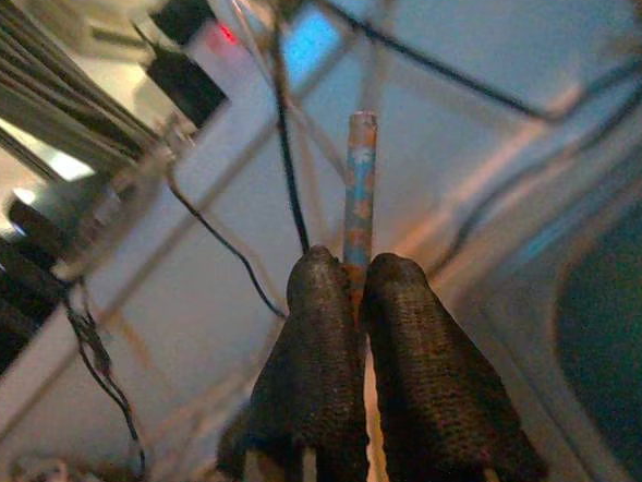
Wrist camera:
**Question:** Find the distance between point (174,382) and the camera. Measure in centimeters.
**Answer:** Approx. 47.3 cm.

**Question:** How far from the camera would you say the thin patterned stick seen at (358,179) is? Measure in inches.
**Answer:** Approx. 4.3 in.

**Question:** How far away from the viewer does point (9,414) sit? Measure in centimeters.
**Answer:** Approx. 47.7 cm.

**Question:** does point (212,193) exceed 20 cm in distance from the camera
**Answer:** Yes.

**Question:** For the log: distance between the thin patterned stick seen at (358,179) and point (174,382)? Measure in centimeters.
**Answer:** Approx. 43.4 cm.

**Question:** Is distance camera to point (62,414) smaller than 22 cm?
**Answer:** No.

